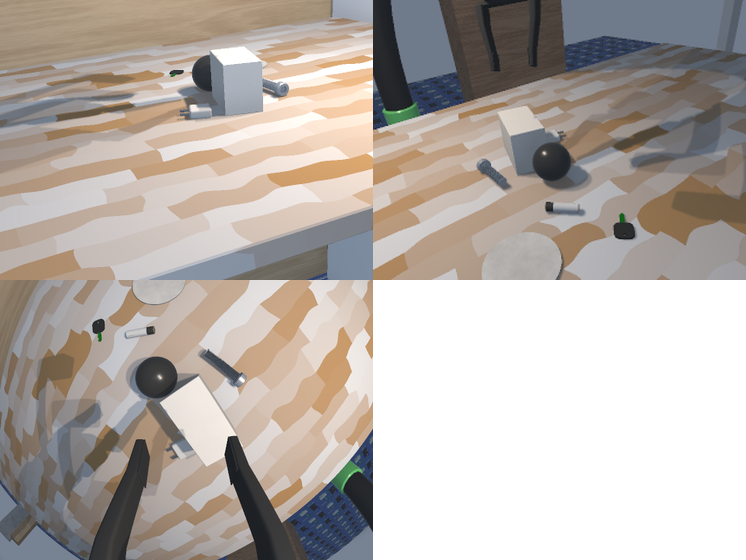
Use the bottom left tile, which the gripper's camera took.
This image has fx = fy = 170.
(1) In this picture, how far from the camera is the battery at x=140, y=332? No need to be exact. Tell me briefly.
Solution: Roughly 26 cm from the viewpoint.
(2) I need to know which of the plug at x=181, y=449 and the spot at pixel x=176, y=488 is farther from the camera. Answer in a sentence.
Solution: The spot at pixel x=176, y=488 is further away.
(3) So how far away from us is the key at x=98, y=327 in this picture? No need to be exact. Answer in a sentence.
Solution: That's 27 cm.
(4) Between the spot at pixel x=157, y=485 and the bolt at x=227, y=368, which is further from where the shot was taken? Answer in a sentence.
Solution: That would be the spot at pixel x=157, y=485.
